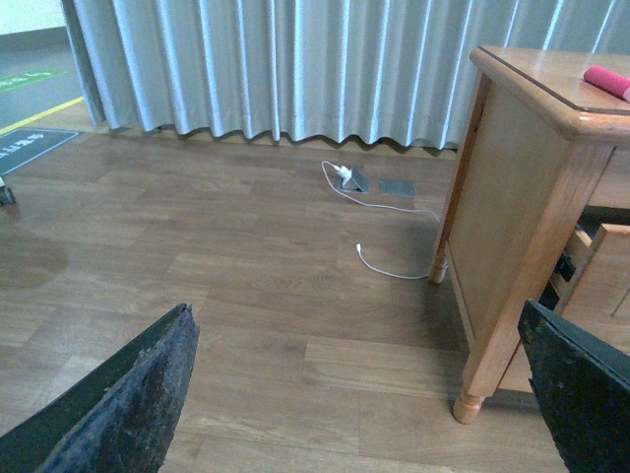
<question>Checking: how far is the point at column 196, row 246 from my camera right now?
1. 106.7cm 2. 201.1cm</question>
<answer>1</answer>
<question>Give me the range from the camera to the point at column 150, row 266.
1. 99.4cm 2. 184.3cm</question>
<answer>1</answer>
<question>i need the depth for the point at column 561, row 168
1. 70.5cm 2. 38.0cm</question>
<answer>2</answer>
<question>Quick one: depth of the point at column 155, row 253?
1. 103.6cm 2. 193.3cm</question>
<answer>1</answer>
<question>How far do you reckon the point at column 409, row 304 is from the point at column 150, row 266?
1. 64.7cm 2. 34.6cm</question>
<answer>1</answer>
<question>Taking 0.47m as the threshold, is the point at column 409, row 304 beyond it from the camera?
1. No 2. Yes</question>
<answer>2</answer>
